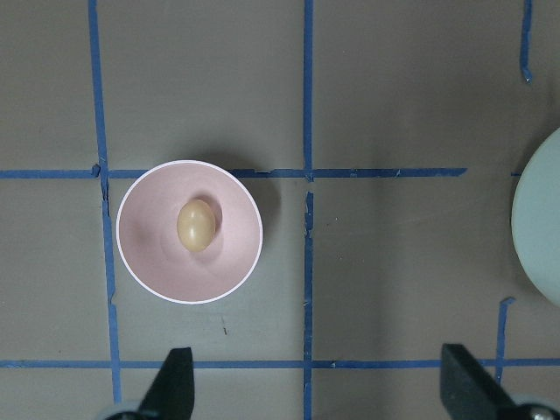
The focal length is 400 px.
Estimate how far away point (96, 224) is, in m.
0.484
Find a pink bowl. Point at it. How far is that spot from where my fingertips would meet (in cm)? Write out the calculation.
Where the fingertips would meet: pixel (313, 356), depth ≈ 16.0 cm
Pink bowl: pixel (184, 276), depth ≈ 45.8 cm
Ahead = object depth - fingertip depth = 45.8 - 16.0 = 29.8 cm
Right of the fingertips ≈ -12.5 cm
Down from the fingertips ≈ 1.7 cm
Straight-line distance = √(ahead² + right² + down²) = √(29.8² + (-12.5)² + 1.7²) = 32.4 cm
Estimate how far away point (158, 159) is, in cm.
47.4
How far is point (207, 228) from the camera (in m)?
0.454
